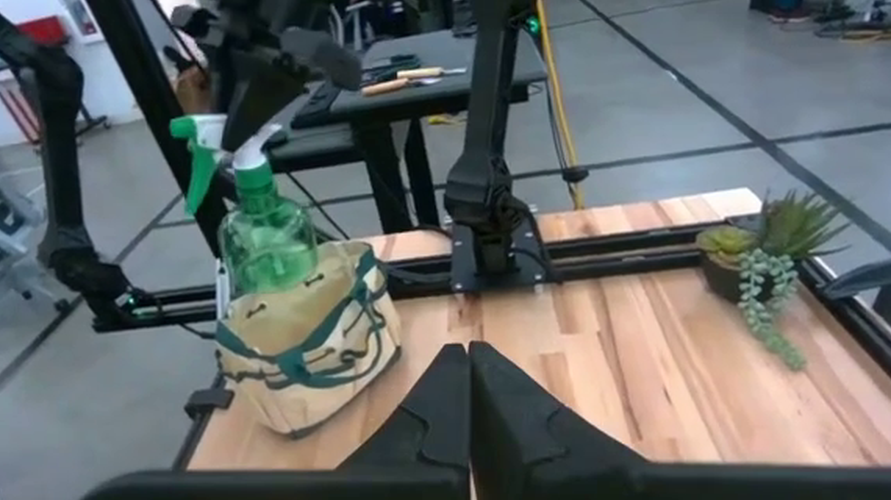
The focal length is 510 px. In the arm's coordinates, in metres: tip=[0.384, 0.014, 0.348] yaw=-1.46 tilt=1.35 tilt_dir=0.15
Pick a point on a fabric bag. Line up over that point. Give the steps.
Fabric bag: pixel (305, 346)
Spot straight below the gripper: below the image
Error right in the image ≈ -0.160 m
Error up in the image ≈ 0.282 m
Image right, in the arm's axes = (cos(yaw), sin(yaw)) = (cos(-1.46), sin(-1.46)) = (0.111, -0.994)
Image up, in the arm's axes = (-sin(yaw), cos(yaw)) = (0.994, 0.111)
Move = error right × image right + error up × image up = -0.160 × (0.111, -0.994) + 0.282 × (0.994, 0.111) = (0.263, 0.190) m
Target = tip + move = (0.384, 0.014) + (0.263, 0.190) = (0.647, 0.204) m
Distance to move = √(0.263² + 0.190²) = 0.324 m
Lined up to begin with (within 0.02 m)? 0.324 ≥ 0.02, so no
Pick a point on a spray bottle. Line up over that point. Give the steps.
Spray bottle: pixel (257, 213)
Spot straight below the gripper: below the image
Error right in the image ≈ -0.171 m
Error up in the image ≈ 0.317 m
Image right, in the arm's axes = (cos(yaw), sin(yaw)) = (cos(-1.46), sin(-1.46)) = (0.111, -0.994)
Image up, in the arm's axes = (-sin(yaw), cos(yaw)) = (0.994, 0.111)
Move = error right × image right + error up × image up = -0.171 × (0.111, -0.994) + 0.317 × (0.994, 0.111) = (0.296, 0.205) m
Target = tip + move = (0.384, 0.014) + (0.296, 0.205) = (0.680, 0.219) m
Distance to move = √(0.296² + 0.205²) = 0.360 m
Lined up to begin with (within 0.02 m)? 0.360 ≥ 0.02, so no
